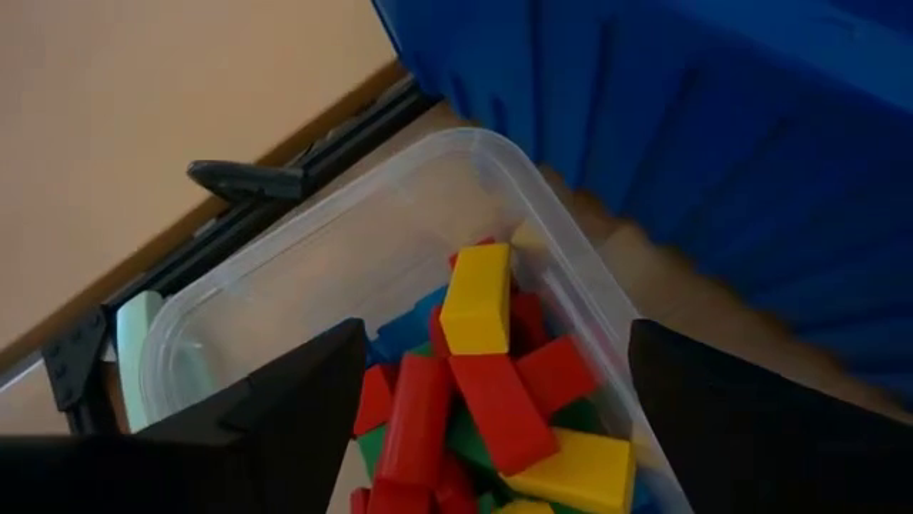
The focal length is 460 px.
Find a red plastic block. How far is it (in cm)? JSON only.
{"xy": [417, 427], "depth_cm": 22.5}
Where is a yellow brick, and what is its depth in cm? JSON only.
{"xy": [477, 301], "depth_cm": 22.3}
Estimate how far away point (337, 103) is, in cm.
40.1
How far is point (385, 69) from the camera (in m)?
0.40
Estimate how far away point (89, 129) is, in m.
0.46
